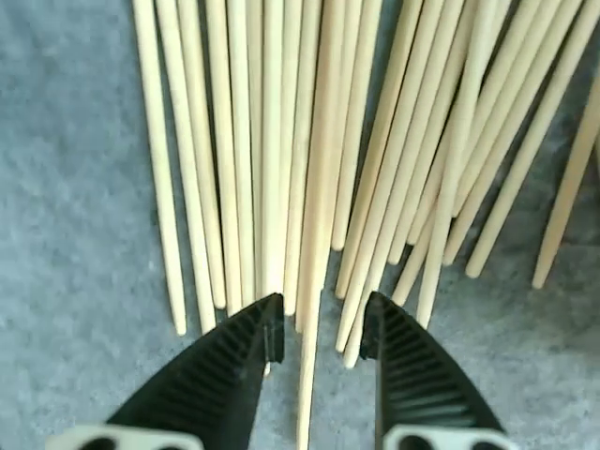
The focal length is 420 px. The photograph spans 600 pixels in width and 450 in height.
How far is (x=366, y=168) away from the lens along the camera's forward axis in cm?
14.8

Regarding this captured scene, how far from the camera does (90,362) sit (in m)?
0.18

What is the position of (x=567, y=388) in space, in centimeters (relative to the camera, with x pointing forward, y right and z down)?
(18.7, 11.4, 7.2)

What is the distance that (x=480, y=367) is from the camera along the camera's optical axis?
183mm

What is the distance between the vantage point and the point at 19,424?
0.20 meters

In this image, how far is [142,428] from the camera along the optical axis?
0.08 metres

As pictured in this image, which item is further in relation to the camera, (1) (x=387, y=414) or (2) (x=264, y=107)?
(2) (x=264, y=107)

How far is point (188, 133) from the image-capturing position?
0.472 feet

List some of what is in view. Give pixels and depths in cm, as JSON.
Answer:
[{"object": "single chopstick", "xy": [308, 395], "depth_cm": 18.7}]

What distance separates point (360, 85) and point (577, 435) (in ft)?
0.62

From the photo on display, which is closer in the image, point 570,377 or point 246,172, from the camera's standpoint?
point 246,172

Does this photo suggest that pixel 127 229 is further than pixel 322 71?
Yes

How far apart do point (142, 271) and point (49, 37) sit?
8.6cm

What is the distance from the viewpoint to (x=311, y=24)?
0.13 meters

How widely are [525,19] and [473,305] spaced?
0.342ft

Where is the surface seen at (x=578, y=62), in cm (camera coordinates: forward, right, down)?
(13.6, 8.7, -5.3)

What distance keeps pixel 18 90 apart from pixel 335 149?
0.353 feet

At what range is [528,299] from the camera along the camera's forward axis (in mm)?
171
